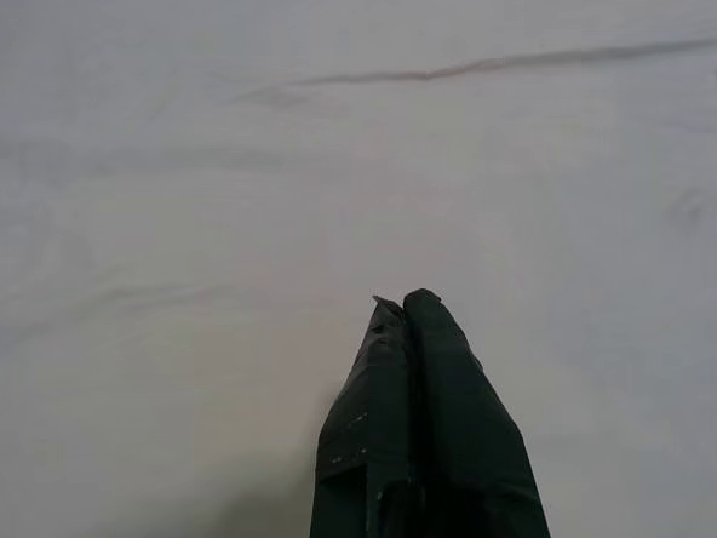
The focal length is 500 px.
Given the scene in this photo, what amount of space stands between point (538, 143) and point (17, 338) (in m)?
0.252

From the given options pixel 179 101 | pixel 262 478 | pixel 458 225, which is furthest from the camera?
pixel 179 101

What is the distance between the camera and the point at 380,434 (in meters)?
0.064

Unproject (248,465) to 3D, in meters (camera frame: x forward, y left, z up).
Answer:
(0.161, 0.036, -0.064)

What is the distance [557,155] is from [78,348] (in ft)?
0.756

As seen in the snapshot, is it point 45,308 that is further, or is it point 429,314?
point 45,308

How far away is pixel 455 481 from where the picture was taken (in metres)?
0.061

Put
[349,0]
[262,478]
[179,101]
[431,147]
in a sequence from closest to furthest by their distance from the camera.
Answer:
[262,478] → [431,147] → [179,101] → [349,0]

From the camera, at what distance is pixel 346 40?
315 mm

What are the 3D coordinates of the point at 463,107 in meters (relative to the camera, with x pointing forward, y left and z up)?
(0.268, -0.057, 0.088)

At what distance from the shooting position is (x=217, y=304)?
0.202 m

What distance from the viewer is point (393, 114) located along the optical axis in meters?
0.268

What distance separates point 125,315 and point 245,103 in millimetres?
144

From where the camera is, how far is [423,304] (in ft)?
0.302

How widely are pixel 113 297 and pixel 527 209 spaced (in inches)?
7.26

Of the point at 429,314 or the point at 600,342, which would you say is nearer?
the point at 429,314

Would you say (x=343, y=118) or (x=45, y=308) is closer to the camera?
(x=45, y=308)

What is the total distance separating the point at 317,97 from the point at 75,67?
0.175 meters

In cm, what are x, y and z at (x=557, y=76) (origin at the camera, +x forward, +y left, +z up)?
(27.7, -11.2, 10.8)

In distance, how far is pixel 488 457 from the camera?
0.206 ft

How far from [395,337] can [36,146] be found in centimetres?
28.4

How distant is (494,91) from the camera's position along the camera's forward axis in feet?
0.898

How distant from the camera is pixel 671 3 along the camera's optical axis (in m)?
0.309
